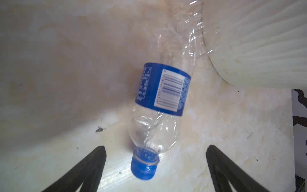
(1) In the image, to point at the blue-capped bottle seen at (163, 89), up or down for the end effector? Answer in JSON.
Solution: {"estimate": "up"}
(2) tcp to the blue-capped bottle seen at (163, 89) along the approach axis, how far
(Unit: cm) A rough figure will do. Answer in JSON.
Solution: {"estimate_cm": 3}
